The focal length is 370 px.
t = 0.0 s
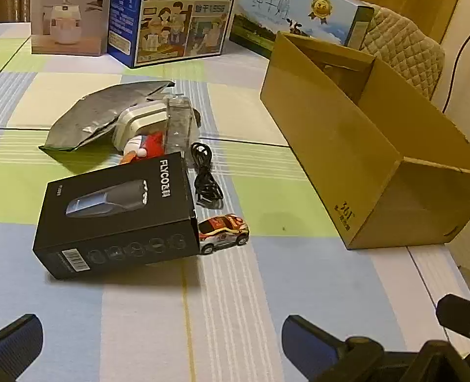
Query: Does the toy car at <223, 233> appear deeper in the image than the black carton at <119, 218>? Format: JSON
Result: {"result": true}
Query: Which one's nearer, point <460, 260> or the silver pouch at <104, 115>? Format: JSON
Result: {"result": "silver pouch at <104, 115>"}
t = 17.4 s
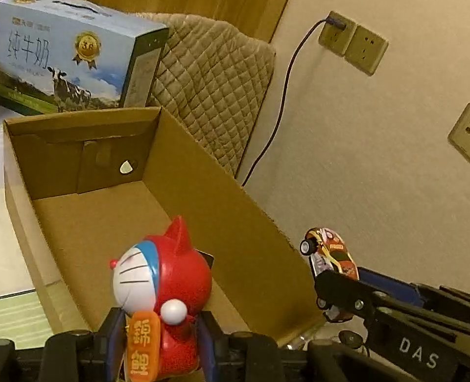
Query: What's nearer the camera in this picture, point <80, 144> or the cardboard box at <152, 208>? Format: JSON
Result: {"result": "point <80, 144>"}
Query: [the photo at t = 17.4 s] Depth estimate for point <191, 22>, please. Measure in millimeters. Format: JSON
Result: {"result_mm": 726}
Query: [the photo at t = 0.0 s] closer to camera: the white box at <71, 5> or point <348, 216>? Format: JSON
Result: {"result": "point <348, 216>"}
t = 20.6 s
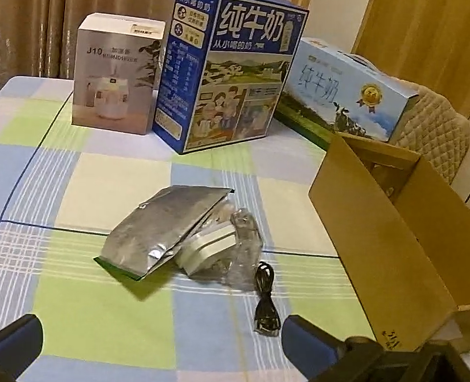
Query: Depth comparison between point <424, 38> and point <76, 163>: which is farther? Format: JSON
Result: {"result": "point <424, 38>"}
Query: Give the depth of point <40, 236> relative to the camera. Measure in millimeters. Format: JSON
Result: {"result_mm": 394}
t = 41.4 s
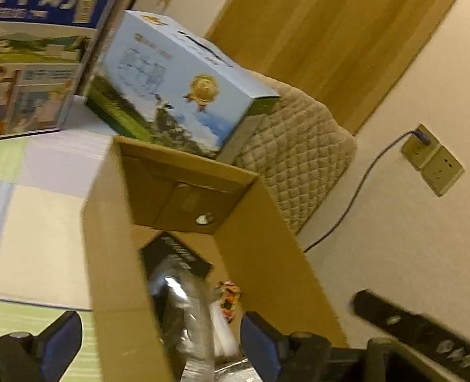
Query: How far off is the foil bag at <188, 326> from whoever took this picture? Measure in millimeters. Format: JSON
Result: {"result_mm": 326}
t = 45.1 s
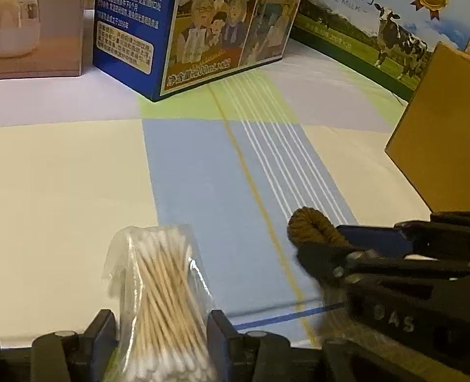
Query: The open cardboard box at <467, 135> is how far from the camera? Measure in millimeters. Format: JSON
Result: {"result_mm": 264}
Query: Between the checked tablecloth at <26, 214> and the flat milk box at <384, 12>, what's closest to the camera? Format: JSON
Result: {"result": "checked tablecloth"}
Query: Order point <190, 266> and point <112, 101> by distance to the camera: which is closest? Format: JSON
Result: {"result": "point <190, 266>"}
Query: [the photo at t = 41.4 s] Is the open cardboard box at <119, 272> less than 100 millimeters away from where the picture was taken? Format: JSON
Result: {"result": false}
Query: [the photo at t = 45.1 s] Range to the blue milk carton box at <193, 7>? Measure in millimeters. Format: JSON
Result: {"result_mm": 266}
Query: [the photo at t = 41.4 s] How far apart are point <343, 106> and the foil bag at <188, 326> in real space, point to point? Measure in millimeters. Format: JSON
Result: {"result_mm": 745}
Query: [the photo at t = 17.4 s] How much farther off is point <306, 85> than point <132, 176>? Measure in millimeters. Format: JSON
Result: {"result_mm": 351}
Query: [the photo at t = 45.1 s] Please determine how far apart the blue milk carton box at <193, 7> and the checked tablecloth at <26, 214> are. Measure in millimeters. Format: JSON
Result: {"result_mm": 199}
